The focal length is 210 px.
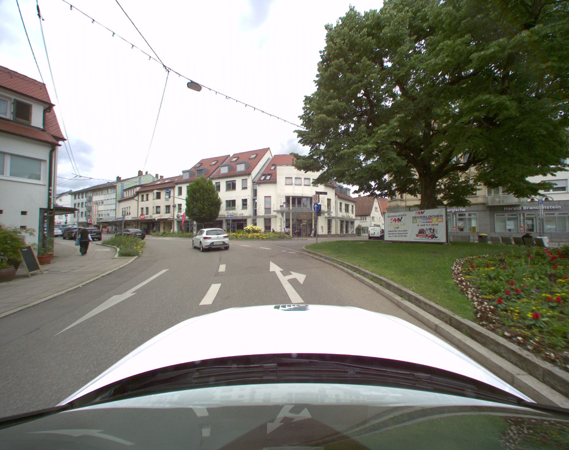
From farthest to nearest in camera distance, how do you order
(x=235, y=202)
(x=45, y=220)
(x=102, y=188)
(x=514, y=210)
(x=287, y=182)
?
(x=102, y=188)
(x=235, y=202)
(x=287, y=182)
(x=514, y=210)
(x=45, y=220)

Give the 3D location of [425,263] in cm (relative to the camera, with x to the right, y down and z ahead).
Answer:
(403, 117, 628)

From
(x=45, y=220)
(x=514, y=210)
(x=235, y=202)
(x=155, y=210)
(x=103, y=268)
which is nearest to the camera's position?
(x=103, y=268)

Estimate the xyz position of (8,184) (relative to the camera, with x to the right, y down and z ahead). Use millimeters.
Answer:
(-11664, -1617, 8853)

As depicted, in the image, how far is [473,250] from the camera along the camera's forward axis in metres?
8.80

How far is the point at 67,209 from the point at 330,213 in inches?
1222

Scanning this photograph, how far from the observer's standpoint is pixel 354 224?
43.4 metres

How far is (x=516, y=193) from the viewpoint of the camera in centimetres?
1142

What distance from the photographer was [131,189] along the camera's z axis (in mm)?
47975

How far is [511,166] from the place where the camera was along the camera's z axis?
8.73m

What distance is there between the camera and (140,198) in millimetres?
45986

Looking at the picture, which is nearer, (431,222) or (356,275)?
(356,275)

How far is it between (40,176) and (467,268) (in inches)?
651

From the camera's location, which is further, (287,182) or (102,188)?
(102,188)

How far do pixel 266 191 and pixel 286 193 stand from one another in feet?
10.3

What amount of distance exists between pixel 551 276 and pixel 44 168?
17.7 meters

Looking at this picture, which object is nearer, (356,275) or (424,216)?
(356,275)

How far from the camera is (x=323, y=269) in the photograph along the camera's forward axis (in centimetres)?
727

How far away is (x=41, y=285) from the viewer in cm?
613

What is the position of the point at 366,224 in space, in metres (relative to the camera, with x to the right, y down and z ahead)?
(17.89, 0.05, 48.60)

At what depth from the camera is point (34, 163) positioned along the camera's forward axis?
965cm

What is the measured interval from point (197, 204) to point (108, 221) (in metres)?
37.8

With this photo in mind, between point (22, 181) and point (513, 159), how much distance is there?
20.8 meters
